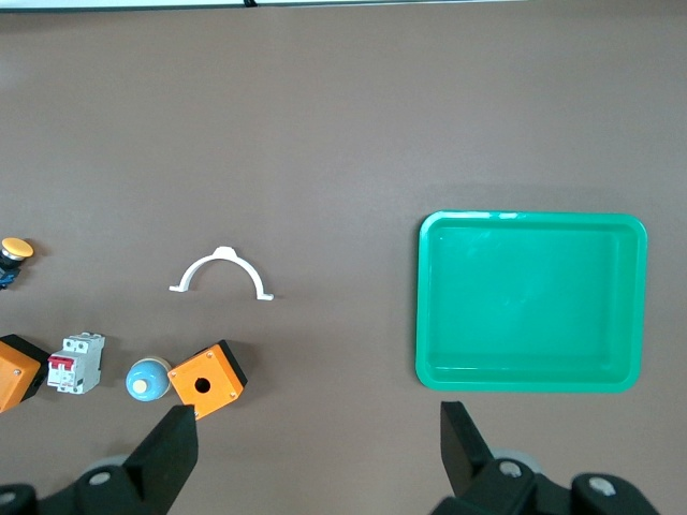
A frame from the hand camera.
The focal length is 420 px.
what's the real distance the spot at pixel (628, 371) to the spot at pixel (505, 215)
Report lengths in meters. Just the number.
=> 0.298
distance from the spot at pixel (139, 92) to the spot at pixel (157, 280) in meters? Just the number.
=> 0.281
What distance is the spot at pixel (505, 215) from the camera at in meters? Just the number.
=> 0.598
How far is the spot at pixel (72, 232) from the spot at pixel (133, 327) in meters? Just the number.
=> 0.171
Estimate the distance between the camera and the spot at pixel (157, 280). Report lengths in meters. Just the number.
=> 0.626
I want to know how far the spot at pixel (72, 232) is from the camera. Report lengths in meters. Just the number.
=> 0.622
